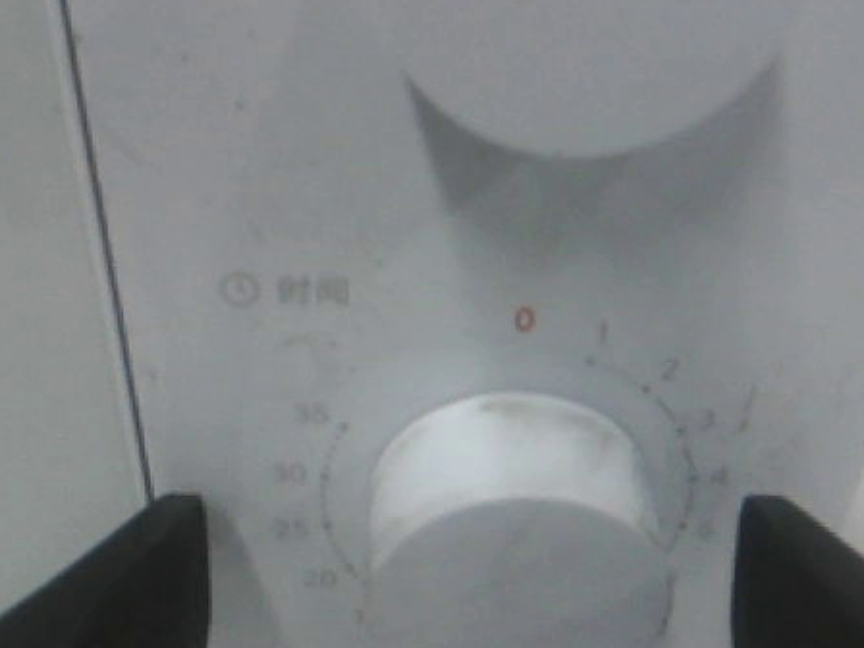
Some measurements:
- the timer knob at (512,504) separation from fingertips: 2 centimeters.
